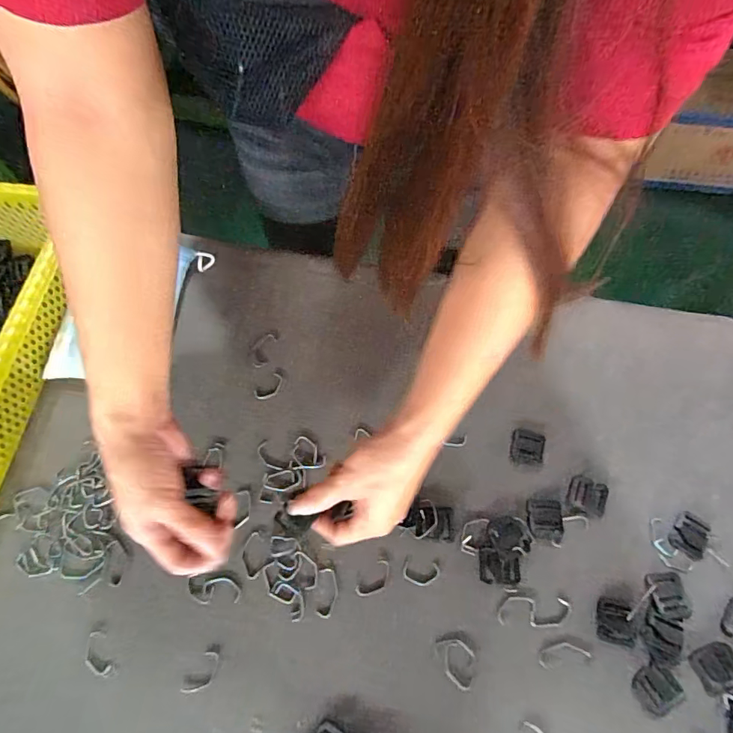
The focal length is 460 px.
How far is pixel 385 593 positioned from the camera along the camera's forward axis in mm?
394

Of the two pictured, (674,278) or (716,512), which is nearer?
(716,512)

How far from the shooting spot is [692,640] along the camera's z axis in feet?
1.232

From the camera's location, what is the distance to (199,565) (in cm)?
33.5

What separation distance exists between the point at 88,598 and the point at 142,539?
0.131 m

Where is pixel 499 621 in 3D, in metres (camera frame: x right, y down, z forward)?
(0.113, 0.216, 0.387)

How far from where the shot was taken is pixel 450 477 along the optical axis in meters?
0.430

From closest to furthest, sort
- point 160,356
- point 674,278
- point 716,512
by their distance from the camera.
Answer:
point 160,356
point 716,512
point 674,278

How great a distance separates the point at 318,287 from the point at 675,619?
44.7cm

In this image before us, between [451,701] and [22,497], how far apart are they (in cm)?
42.1

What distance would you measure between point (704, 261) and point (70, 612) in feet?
5.465

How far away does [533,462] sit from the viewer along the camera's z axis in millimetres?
435

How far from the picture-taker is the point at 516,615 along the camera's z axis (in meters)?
0.389

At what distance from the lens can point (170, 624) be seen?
1.280 feet

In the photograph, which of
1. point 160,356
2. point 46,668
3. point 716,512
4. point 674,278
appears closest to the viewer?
point 160,356

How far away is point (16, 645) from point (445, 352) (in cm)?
42.3

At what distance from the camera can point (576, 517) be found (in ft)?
1.366

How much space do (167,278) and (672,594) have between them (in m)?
0.479

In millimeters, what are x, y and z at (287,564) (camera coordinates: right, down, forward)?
(-70, 176, 405)

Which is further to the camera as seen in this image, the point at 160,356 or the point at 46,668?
the point at 46,668

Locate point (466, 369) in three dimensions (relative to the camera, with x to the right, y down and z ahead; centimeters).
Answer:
(6.5, 0.2, 29.9)

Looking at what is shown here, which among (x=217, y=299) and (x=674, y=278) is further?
(x=674, y=278)

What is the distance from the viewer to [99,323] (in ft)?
0.987
